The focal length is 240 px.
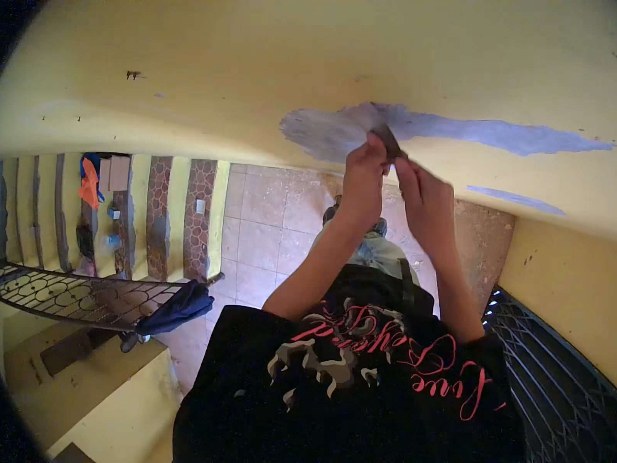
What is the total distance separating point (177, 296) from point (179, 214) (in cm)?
72.7

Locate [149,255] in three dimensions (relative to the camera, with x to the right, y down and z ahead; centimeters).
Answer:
(-148.2, 22.4, 182.3)

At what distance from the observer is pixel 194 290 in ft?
5.15

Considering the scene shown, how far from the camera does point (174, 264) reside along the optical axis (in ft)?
6.38

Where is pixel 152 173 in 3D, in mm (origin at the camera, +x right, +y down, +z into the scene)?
(-1381, -486, 1695)

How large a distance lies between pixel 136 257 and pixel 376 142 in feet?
7.37

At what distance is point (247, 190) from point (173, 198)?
0.65 meters

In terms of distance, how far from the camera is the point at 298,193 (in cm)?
189.8

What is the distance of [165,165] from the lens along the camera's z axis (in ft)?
5.42

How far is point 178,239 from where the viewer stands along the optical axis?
6.267ft

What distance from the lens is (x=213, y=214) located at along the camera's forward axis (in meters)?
1.93

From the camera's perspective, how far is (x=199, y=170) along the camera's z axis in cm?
181.9

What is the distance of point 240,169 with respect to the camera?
1.97 meters

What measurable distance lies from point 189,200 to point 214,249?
483mm

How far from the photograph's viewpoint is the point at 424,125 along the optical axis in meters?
0.23

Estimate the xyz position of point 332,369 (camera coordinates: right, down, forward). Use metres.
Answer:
(0.023, 0.148, 0.222)
